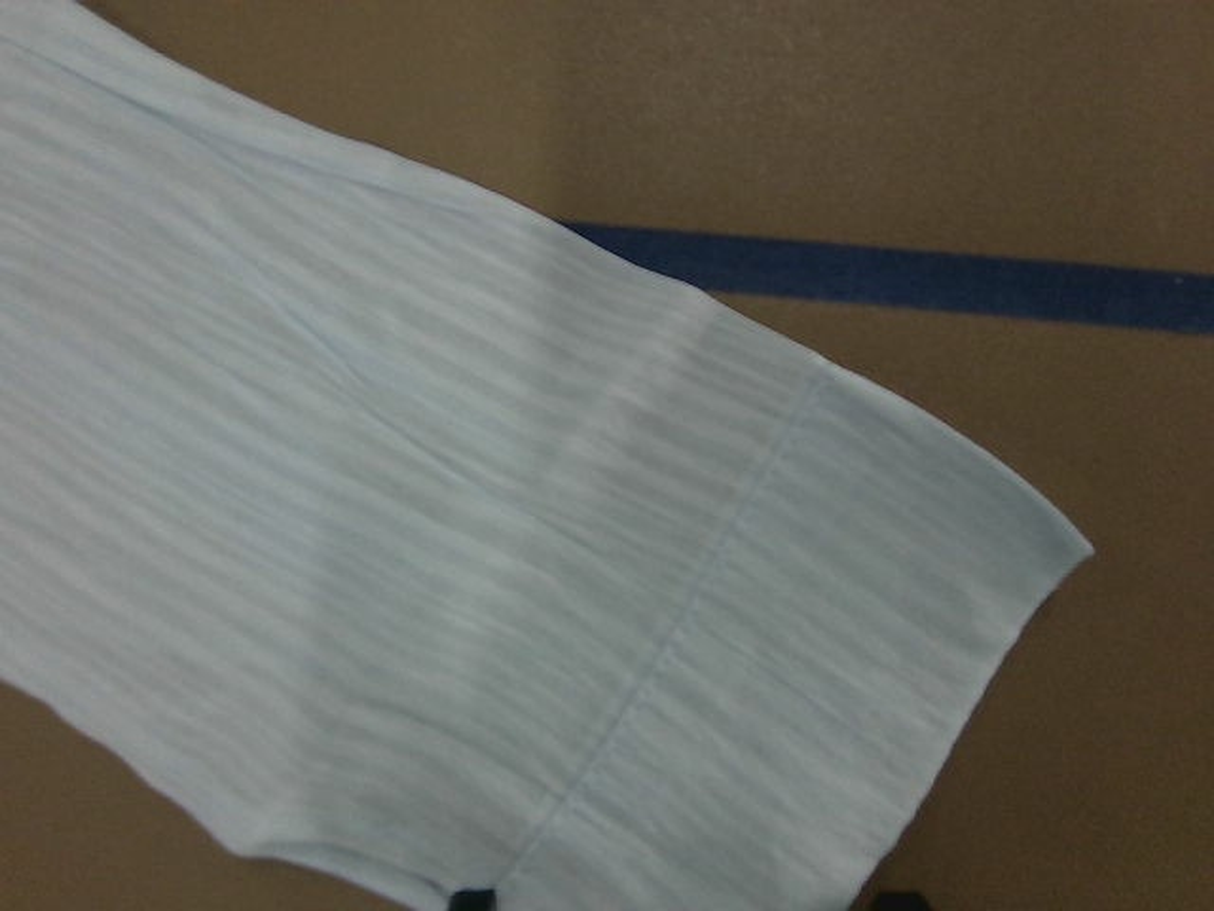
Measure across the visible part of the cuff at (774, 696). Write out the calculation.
Actual span ≈ 4.9 cm
Opposite edges: (674, 634), (926, 790)
Apparent span = √((926 - 674)² + (790 - 634)²) = 296 px
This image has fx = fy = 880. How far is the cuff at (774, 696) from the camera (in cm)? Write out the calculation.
Distance = focal length × actual span / apparent span = 880 × 4.9 / 296 = 14.6 cm
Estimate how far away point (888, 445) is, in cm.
14.7
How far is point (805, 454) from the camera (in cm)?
14.8
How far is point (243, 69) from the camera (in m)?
0.161
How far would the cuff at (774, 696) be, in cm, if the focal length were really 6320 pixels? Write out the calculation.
Distance = focal length × actual span / apparent span = 6320 × 4.9 / 296 = 104.6 cm
